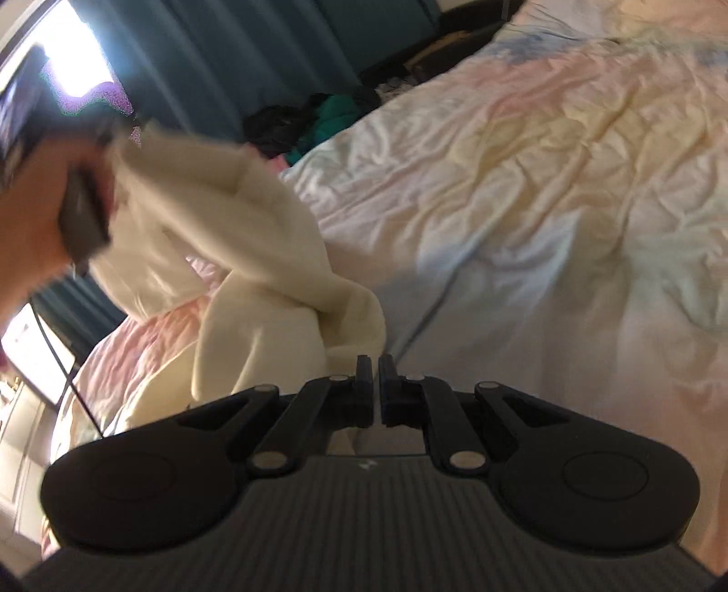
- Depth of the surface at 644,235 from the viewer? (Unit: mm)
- About 188mm.
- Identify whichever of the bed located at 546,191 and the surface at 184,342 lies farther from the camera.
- The surface at 184,342.
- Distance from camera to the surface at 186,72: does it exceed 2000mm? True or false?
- False.
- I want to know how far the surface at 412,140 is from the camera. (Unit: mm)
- About 499mm.
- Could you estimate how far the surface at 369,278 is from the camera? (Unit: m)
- About 0.31m.
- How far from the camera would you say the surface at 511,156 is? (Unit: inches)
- About 14in.
